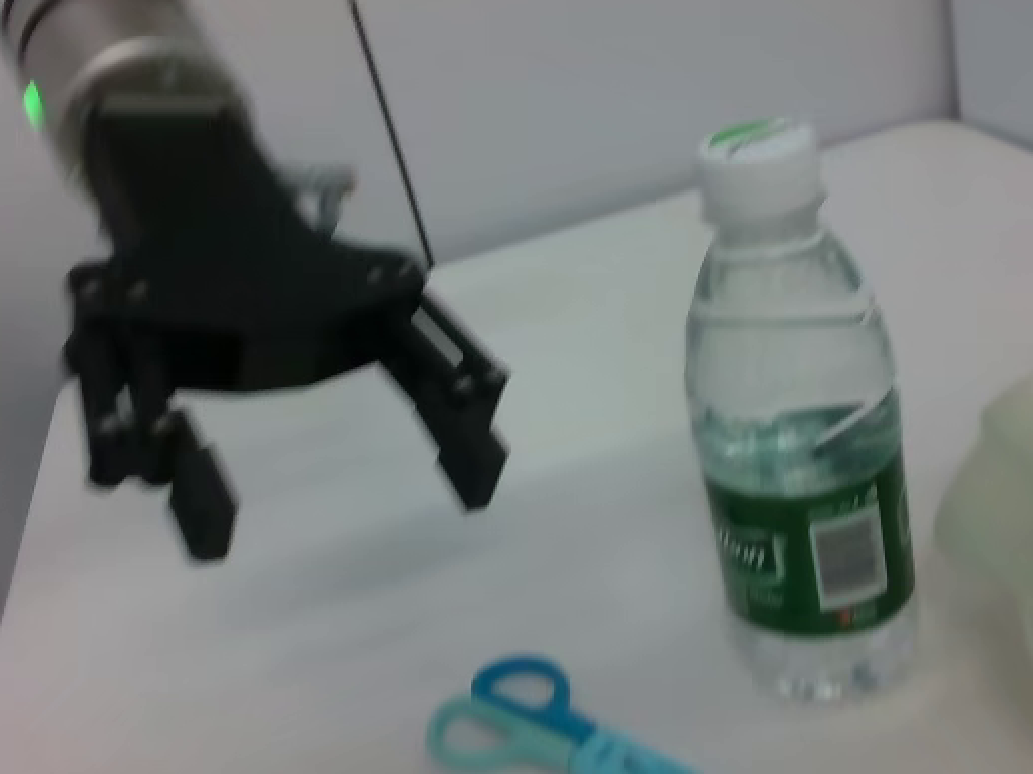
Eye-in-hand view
Question: If someone looked at this image through the back of the sheet, on which side of the blue scissors would they see the bottle at (793, 394), right or left?
Answer: Left

Question: From the camera's perspective, is 'to the right of the bottle at (793, 394)' a wrong description of where the blue scissors is?
Answer: Yes

Question: Which is nearer to bumping into the top border of the picture: the blue scissors or the bottle at (793, 394)?
Answer: The bottle

Question: If this photo were flipped upside down, would the blue scissors appear below the bottle at (793, 394)?
Answer: No

